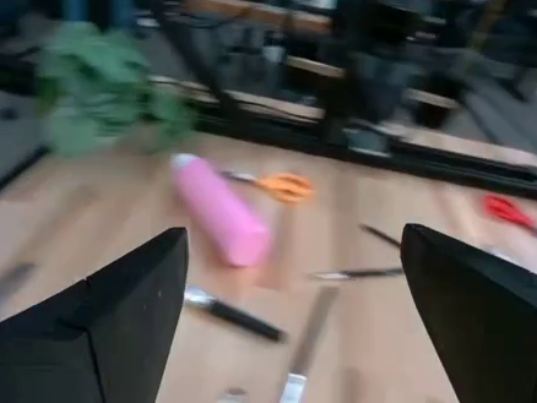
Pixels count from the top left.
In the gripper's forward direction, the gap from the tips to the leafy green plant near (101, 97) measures 15.0 inches.
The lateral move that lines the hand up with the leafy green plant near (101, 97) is 8.2 inches to the left.
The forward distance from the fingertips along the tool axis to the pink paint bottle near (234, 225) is 9.8 inches.
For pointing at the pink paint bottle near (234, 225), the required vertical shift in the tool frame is down.
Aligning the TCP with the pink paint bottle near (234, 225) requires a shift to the left.
